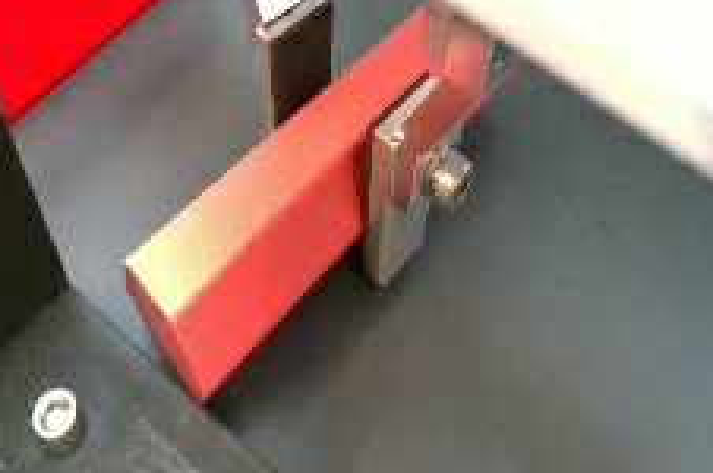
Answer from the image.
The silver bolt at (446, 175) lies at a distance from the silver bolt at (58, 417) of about 9.7cm.
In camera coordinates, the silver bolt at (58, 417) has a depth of 10.9cm.
